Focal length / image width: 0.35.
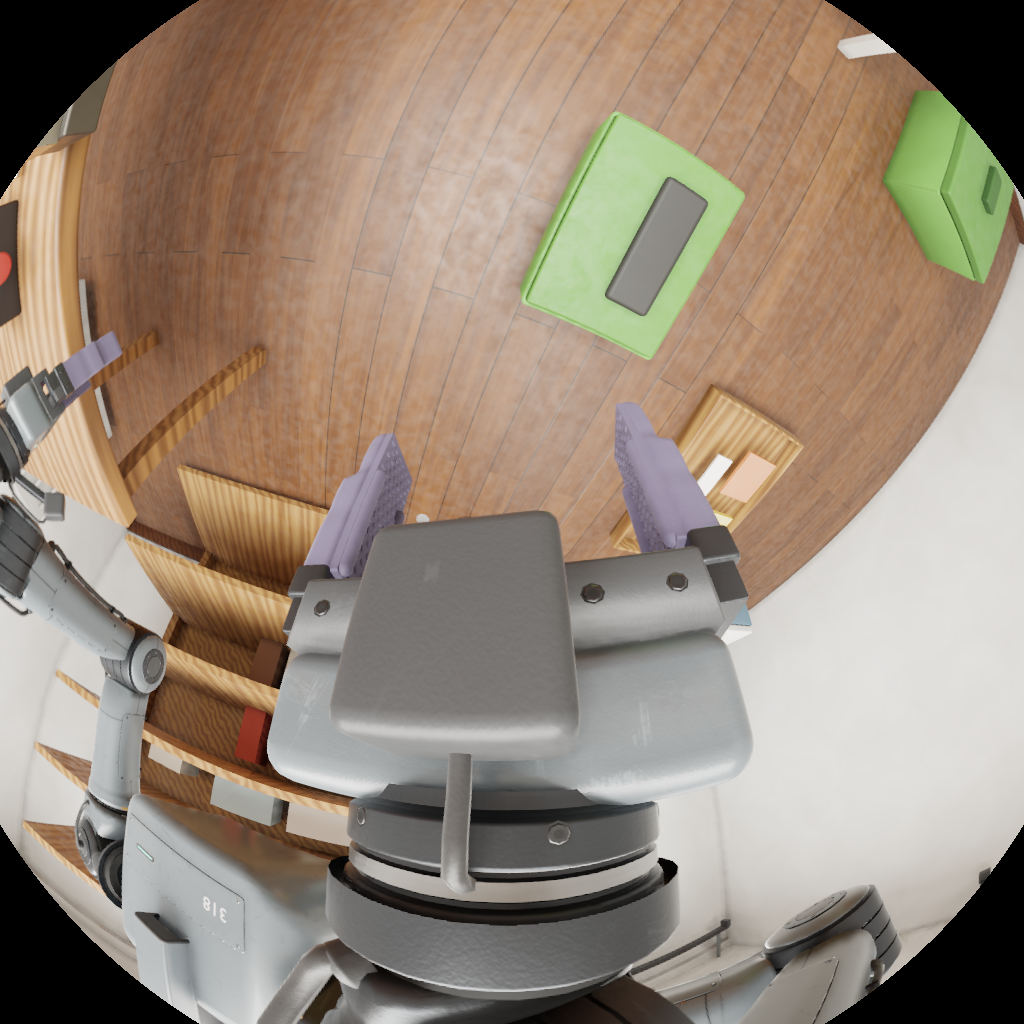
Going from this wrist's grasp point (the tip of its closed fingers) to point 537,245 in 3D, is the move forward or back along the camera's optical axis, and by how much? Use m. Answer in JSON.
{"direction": "forward", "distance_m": 0.659}

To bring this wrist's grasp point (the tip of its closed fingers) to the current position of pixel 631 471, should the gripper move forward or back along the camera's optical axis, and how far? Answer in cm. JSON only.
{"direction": "back", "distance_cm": 2.8}

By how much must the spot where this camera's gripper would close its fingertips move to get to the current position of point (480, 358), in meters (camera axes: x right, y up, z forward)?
(-0.097, 0.452, 0.910)

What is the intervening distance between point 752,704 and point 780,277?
2.599 metres

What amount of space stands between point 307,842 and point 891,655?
3176 mm

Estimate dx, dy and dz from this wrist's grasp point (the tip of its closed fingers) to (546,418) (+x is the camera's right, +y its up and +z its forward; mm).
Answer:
(122, 294, 1067)

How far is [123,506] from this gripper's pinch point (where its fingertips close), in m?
0.885

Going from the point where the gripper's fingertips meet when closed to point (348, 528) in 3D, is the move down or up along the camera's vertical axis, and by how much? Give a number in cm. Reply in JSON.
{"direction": "down", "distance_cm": 3.6}

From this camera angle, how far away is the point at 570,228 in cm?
62.0

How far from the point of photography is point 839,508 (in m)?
1.531

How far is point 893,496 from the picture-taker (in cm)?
131.5

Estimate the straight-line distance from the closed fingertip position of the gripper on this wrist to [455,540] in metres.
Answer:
0.107

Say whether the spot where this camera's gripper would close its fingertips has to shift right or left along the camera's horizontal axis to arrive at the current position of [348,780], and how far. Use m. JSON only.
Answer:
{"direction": "left", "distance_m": 0.026}

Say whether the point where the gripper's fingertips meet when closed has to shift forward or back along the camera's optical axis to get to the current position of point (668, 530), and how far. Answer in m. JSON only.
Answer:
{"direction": "back", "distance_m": 0.065}

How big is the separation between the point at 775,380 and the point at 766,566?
133.7 cm

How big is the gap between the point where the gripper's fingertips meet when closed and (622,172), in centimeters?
82.8

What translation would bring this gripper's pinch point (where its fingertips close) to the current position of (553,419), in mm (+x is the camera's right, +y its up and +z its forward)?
(147, 291, 1069)

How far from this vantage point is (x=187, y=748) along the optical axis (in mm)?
759

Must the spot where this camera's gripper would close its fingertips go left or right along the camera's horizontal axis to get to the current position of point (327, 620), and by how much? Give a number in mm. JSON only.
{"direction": "left", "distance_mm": 39}

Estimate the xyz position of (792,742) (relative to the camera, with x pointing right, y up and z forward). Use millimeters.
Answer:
(1826, -1501, 1505)
